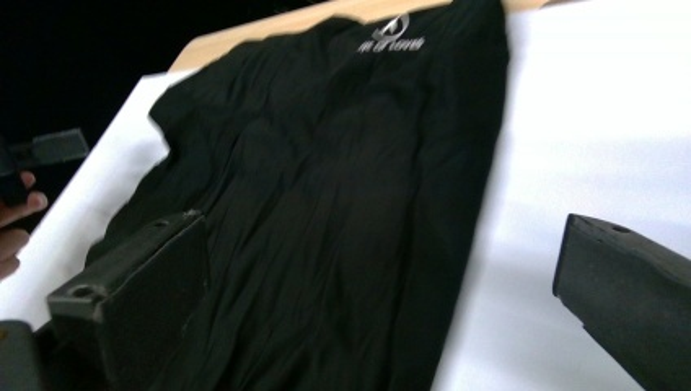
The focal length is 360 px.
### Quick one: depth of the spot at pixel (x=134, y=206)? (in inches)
About 13 in

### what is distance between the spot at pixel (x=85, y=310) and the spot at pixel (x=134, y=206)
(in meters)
About 0.31 m

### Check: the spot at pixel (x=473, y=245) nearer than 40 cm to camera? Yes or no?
Yes

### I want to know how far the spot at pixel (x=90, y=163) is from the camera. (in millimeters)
About 468 mm

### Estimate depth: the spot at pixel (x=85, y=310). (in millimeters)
About 52 mm

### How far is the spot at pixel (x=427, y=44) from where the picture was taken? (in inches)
About 9 in

